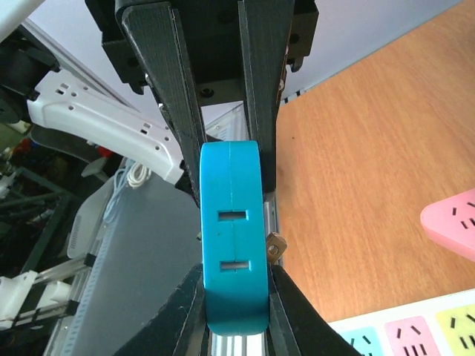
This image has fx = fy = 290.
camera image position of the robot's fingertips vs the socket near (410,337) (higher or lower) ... Higher
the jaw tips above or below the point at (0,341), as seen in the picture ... Above
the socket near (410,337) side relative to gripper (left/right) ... Right
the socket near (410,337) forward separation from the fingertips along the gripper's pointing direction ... 9.0 centimeters
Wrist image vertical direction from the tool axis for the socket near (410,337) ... Down
